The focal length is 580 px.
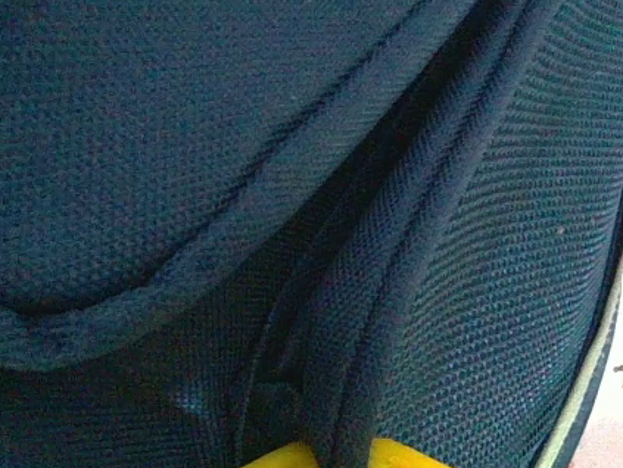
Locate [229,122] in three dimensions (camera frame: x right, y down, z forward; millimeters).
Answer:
(-12, -16, 84)

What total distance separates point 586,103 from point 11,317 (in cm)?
11.3

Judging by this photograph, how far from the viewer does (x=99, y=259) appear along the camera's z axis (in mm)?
77

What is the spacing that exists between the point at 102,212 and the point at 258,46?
32 mm

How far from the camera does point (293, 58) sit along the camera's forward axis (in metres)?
0.087

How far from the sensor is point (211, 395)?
0.099 meters

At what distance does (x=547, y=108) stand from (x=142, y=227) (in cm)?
8.1

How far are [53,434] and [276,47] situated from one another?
2.58 inches

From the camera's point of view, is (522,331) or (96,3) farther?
(522,331)

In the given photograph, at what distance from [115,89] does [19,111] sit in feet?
0.039

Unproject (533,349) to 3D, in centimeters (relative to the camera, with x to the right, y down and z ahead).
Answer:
(4.7, 2.5, 12.0)

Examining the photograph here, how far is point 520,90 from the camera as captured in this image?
0.351 feet

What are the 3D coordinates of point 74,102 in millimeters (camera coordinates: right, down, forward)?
(-30, -17, 76)

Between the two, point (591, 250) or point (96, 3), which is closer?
point (96, 3)

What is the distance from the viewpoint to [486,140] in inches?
3.90

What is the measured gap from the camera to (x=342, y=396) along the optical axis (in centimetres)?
8.3

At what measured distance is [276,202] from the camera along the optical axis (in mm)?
87

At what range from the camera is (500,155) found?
106mm

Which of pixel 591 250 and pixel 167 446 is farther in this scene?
pixel 591 250

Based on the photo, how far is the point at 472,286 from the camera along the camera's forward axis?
106 millimetres
